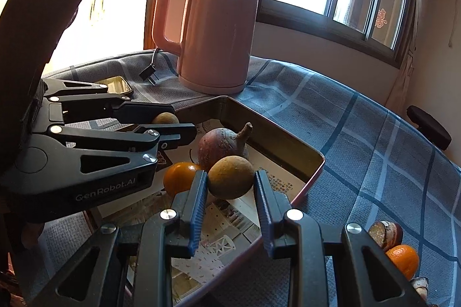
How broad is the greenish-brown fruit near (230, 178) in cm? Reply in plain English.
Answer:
roughly 2.6 centimetres
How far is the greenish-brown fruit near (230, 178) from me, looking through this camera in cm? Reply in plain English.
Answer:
It's 10.9 centimetres away.
